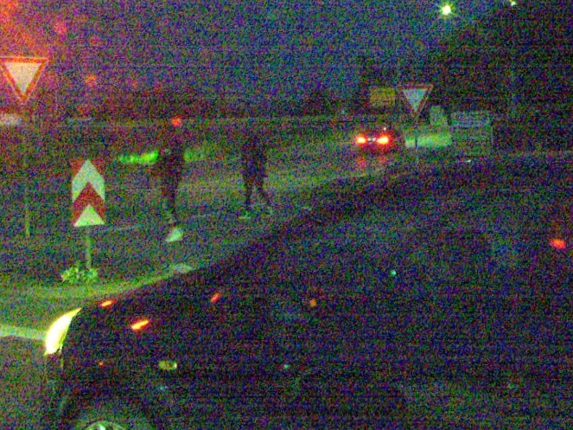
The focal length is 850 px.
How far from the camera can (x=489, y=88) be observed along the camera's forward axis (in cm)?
5360

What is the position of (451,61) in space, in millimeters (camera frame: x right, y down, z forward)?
(10812, -9558, 53988)

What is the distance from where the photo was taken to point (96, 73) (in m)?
14.0

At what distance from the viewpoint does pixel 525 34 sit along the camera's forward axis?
25178 millimetres

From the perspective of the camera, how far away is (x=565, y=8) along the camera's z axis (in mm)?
24688

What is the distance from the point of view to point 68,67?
46.0ft

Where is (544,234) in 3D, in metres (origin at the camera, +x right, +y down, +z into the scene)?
(0.81, 0.06, 2.63)

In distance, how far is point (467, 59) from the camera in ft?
171

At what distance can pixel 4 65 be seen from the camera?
44.9 ft

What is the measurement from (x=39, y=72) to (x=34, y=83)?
202 millimetres

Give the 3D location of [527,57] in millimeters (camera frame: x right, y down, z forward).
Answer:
(8306, -5199, 28317)

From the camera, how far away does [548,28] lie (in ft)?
83.9

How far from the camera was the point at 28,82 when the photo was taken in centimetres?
1390
